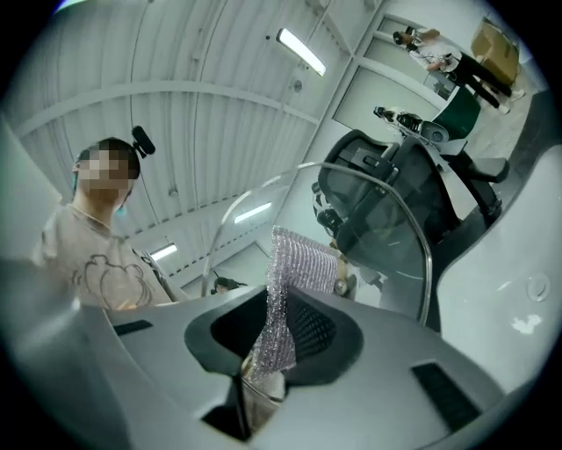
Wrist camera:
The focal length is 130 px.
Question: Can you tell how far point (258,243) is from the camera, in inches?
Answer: About 182.1 in from the camera.

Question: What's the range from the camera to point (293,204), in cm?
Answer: Approximately 433.4 cm.

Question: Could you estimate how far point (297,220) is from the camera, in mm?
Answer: I'd say 4474 mm.

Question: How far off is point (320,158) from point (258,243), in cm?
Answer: Estimated: 333.9 cm.

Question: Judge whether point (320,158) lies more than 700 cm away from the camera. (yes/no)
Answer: No

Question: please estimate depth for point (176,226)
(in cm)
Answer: Close to 209.3 cm.

